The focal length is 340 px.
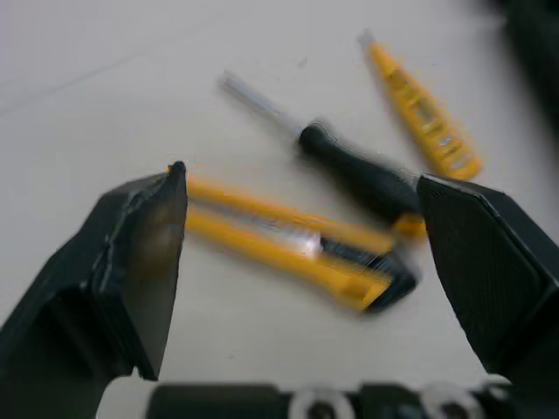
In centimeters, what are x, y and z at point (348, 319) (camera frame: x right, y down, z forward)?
(3.2, 5.2, 16.0)

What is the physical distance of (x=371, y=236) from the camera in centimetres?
18.5

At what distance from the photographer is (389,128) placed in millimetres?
222

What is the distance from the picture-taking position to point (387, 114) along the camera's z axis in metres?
0.228

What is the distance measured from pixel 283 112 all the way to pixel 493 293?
19.3cm

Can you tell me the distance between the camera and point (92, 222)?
2.54 inches

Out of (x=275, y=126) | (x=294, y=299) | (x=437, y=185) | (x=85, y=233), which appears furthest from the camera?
(x=275, y=126)

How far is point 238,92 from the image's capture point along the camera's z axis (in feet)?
0.822

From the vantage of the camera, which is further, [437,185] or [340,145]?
[340,145]

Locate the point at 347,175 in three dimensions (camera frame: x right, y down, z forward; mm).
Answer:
(40, -20, 203)

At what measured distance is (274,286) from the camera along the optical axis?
17.0cm

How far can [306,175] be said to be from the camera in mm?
207

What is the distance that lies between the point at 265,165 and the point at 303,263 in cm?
6.9

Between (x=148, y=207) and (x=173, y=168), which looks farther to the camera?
(x=173, y=168)

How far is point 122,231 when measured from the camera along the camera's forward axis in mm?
62

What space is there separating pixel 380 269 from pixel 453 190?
99mm

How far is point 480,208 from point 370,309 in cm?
10.4

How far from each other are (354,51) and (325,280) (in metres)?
0.188

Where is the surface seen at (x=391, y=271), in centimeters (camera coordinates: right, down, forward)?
(5.6, 3.1, 17.1)

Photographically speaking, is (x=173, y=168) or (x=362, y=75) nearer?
(x=173, y=168)

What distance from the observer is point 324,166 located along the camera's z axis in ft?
0.689

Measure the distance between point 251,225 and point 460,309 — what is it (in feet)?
0.419

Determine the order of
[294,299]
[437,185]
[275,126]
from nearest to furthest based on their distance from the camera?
[437,185]
[294,299]
[275,126]
